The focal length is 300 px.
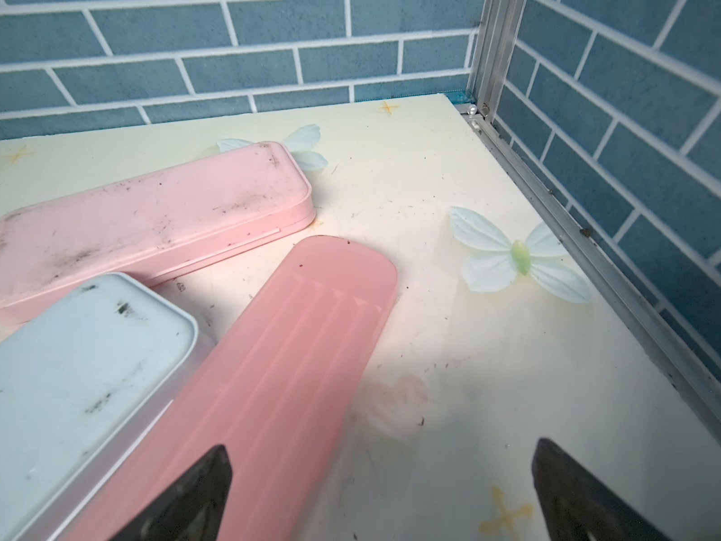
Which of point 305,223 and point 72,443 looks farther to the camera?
point 305,223

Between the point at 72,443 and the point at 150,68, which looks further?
the point at 150,68

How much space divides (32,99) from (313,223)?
36.8cm

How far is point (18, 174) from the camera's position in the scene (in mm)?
299

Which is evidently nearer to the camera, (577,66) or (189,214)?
(189,214)

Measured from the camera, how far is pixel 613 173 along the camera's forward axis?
0.257m

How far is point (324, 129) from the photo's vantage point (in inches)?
13.35

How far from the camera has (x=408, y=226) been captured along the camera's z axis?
0.243 meters

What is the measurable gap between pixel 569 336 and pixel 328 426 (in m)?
0.152

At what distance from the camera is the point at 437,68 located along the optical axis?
0.371 metres

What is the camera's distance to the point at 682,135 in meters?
0.201

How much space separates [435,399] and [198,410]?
0.392ft

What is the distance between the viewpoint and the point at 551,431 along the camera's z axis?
0.489 ft

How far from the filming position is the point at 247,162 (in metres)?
0.244

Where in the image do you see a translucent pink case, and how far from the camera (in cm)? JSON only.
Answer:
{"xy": [264, 374], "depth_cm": 16.3}

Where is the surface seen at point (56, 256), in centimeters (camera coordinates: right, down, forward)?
(-18.1, -0.8, 18.9)

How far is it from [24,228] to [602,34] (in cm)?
44.8

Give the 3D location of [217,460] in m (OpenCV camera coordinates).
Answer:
(-0.041, 0.051, 0.088)
